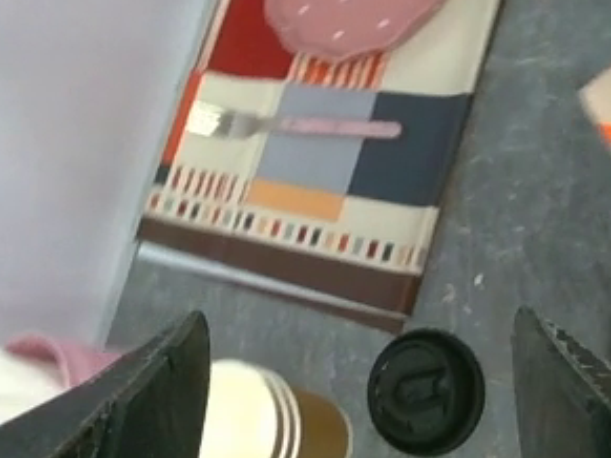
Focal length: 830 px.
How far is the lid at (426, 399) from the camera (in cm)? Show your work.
Actual size ~ 8.6 cm
Endpoints: (426, 330), (426, 456)
Size in pixels = 456 - 330 = 126 px
Depth = focal length * actual size / size in pixels = 830 * 8.6 / 126 = 56.7 cm
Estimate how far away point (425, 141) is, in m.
0.644
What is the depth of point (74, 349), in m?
0.588
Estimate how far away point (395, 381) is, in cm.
58.7
